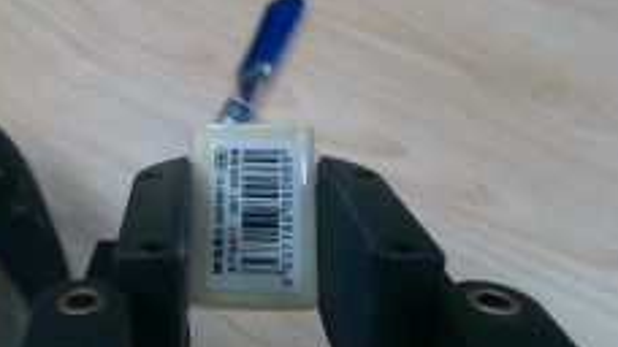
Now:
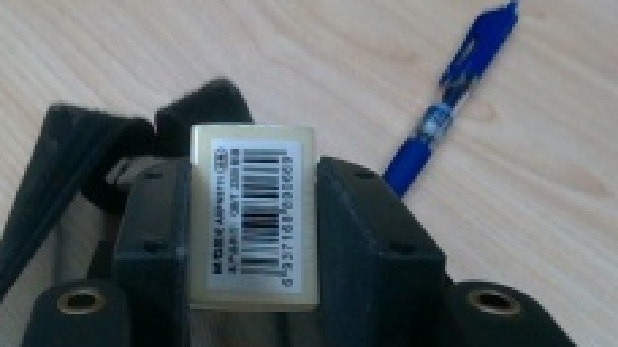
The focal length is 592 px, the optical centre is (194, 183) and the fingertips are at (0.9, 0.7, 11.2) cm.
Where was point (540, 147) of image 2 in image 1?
[339, 121]
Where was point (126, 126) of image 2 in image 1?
out of view
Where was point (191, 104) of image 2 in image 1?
out of view
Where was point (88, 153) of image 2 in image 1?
out of view
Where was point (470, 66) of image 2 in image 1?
[259, 55]
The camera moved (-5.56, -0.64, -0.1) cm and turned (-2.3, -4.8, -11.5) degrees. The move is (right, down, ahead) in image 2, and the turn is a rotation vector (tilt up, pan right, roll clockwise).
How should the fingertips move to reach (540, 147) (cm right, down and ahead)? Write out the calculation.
Same point in image 1: (339, 121)
Lens distortion: small
Without the rotation = (339, 121) rotated by (2.3, 4.8, 11.5) degrees = (405, 131)
Shift in x = 405 − 540 = -135 px
Pixels from centre = 405 − 194 = 211 px
Depth = (focal length × move right − pixels from centre × move ahead) ÷ shift = (592 × (-5.56) − 211 × (-0.1)) ÷ (-135) = (-3291.52 − (-21.1)) ÷ (-135) = -3270.42 ÷ (-135) = 24.2 cm
Right of the camera ≈ 14.3 cm
Down from the camera ≈ -1.5 cm
From the fingertips = (right, down, depth) − fingertips = (14.3, -1.5, 24.2) − (0.9, 0.7, 11.2) = (13.4, -2.2, 13.0) cm
Between the fingers? no
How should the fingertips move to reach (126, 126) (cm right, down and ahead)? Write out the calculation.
Same point in image 1: out of view, so can't triangulate
Depth ≈ 18.6 cm
Right of the camera = (x − centre x) × depth ÷ focal length = (126 − 194) × 18.6 ÷ 592 = -2.1 cm
Down from the camera = (y − centre y) × depth ÷ focal length = (126 − 183) × 18.6 ÷ 592 = -1.8 cm
From the fingertips = (right, down, depth) − fingertips = (-2.1, -1.8, 18.6) − (0.9, 0.7, 11.2) = (-3.0, -2.5, 7.4) cm
Between the fingers? no
